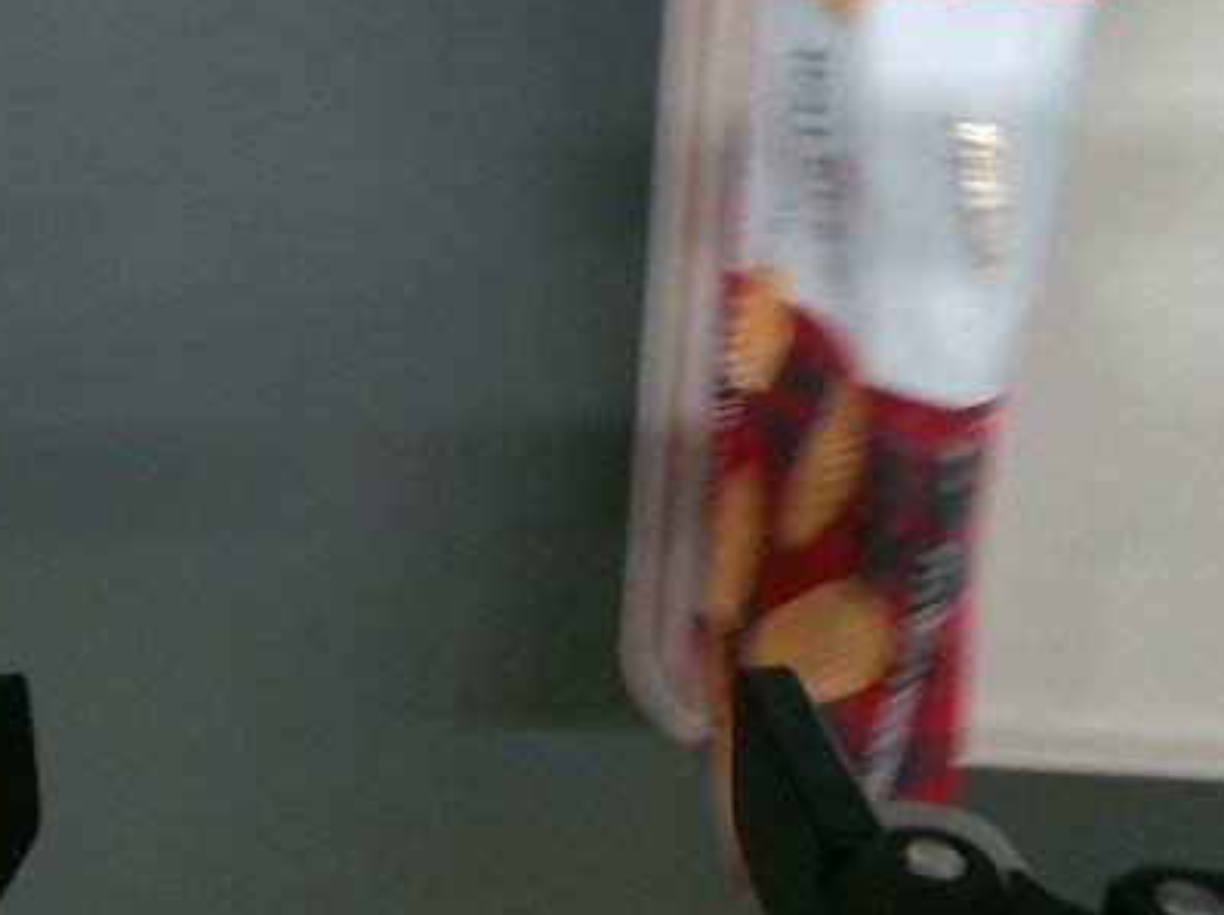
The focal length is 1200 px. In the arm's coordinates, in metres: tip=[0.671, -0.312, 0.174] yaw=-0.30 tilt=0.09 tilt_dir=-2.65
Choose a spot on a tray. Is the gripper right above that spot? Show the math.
Tray: pixel (1210, 537)
Going straight down, the gripper lands at: (452, 348)
Error right in the image ≈ 0.209 m
Error up in the image ≈ -0.052 m
Image right, in the arm's axes = (cos(yaw), sin(yaw)) = (cos(-0.30), sin(-0.30)) = (0.955, -0.296)
Image up, in the arm's axes = (-sin(yaw), cos(yaw)) = (0.296, 0.955)
Move = error right * image right + error up * image up = 0.209 * (0.955, -0.296) + (-0.052) * (0.296, 0.955) = (0.184, -0.112) m
Target = tip + move = (0.671, -0.312) + (0.184, -0.112) = (0.855, -0.424) m
Length of the move = sqrt(0.184^2 + (-0.112)^2) = 0.215 m
Lined up (within 0.02 m)? 0.215 >= 0.02, so no
